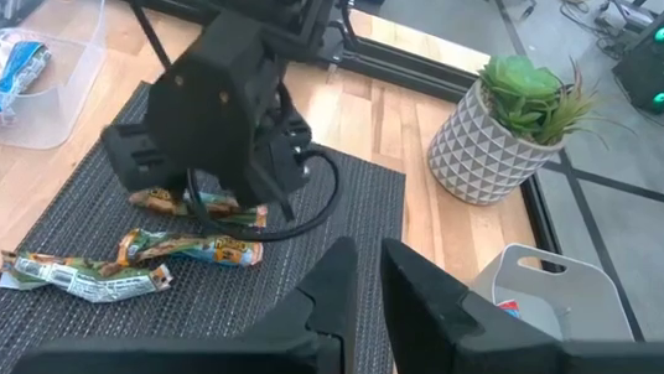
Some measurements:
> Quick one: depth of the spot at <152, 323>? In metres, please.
0.342
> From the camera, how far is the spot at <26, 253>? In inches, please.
13.4
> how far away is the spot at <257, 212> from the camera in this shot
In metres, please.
0.416
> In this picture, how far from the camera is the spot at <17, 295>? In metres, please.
0.322
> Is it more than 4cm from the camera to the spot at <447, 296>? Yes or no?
Yes.
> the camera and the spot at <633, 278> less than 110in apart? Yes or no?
Yes.
